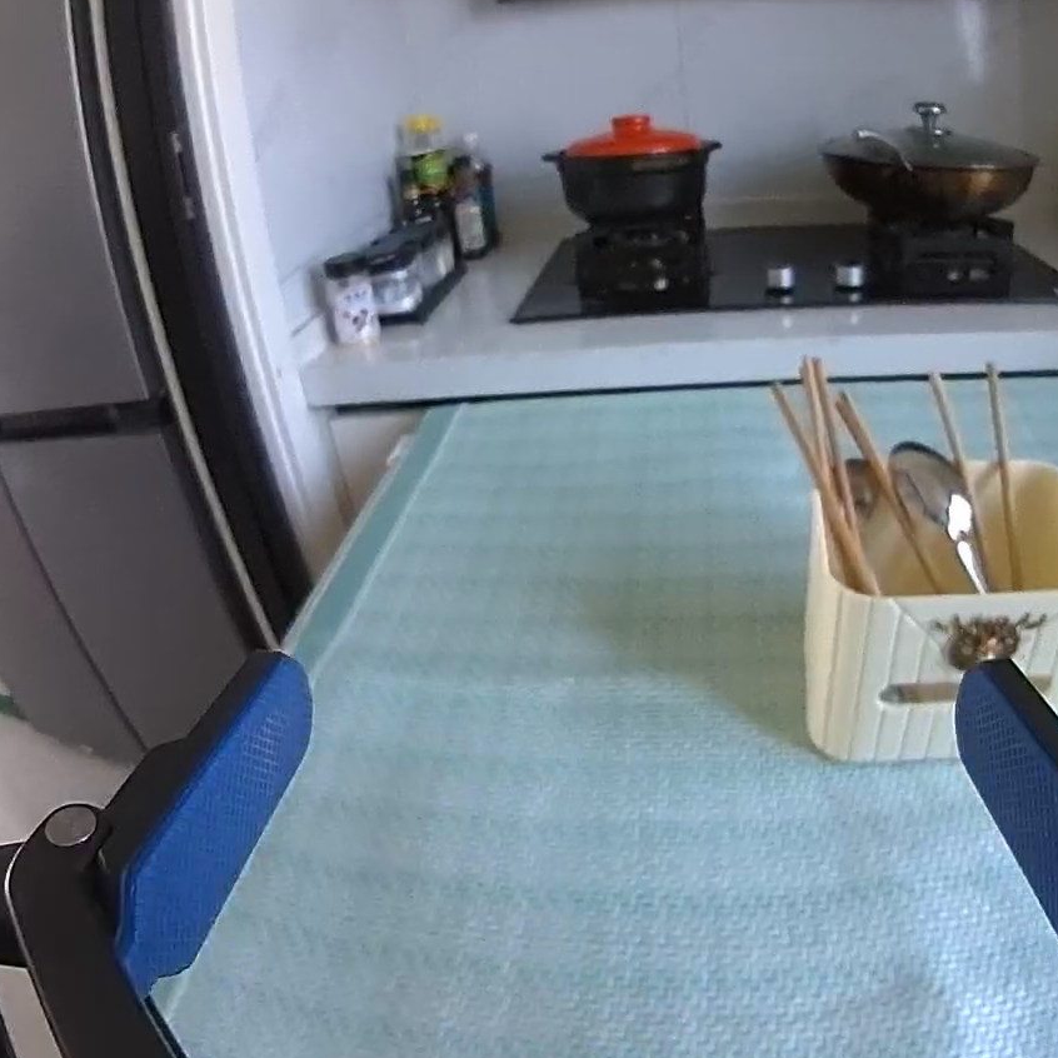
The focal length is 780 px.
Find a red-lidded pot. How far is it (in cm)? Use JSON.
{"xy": [638, 169], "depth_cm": 95.8}
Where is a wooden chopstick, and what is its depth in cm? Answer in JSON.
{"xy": [833, 513], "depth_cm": 42.1}
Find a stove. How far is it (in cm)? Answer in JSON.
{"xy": [673, 265], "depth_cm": 102.2}
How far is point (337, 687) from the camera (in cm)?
48.1
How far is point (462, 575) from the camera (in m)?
0.59
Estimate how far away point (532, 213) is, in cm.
132.8
